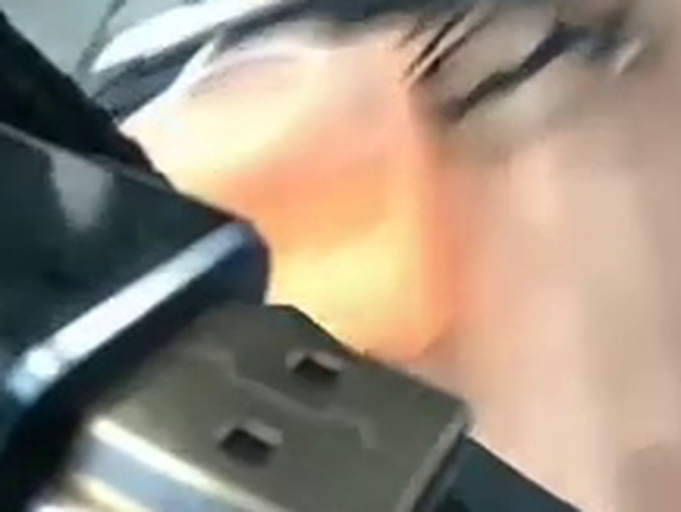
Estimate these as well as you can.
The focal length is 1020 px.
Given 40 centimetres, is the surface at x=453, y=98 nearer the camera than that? No.
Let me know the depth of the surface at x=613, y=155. 49.7 centimetres.
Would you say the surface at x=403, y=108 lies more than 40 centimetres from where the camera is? Yes.
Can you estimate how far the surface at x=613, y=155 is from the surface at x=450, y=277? 9.9 centimetres.
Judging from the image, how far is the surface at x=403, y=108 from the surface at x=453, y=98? 7.9 centimetres.
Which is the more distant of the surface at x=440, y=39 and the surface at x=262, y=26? The surface at x=262, y=26.
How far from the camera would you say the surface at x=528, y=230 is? 47.8 centimetres.
